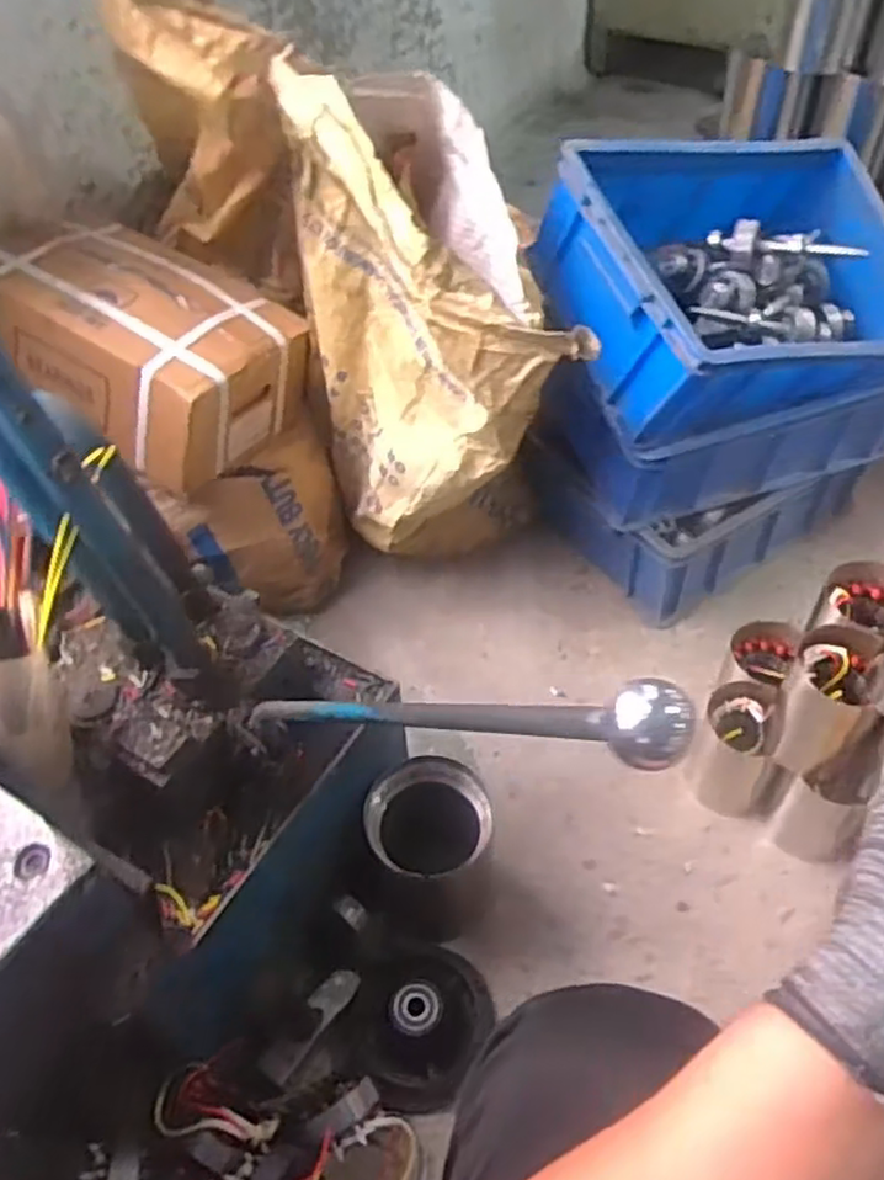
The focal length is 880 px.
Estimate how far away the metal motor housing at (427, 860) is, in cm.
86.2
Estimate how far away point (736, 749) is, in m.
0.911
